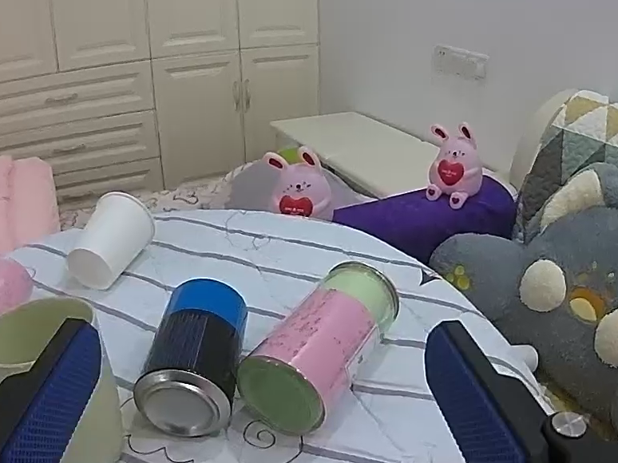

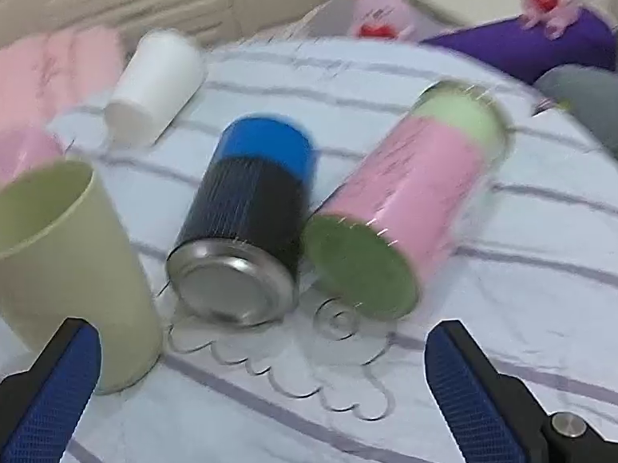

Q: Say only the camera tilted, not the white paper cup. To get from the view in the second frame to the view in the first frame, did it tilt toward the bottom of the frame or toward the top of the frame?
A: toward the top of the frame
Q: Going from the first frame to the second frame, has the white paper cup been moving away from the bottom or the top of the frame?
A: the bottom
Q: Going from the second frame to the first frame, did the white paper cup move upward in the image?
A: no
